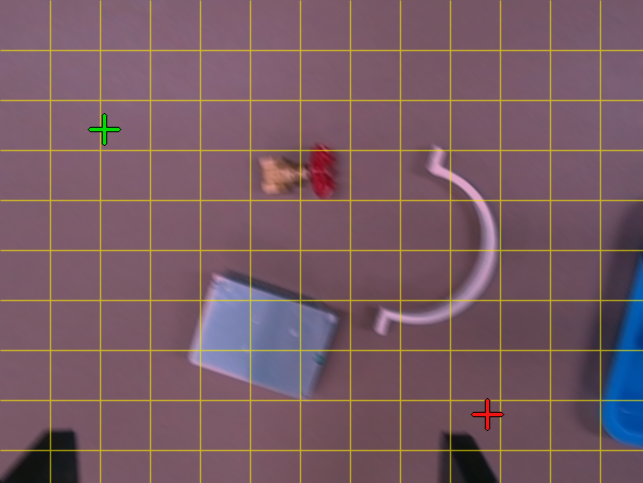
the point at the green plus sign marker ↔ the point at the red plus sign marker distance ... 513 millimetres.
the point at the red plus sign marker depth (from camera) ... 682 millimetres.
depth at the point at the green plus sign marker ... 631 millimetres.
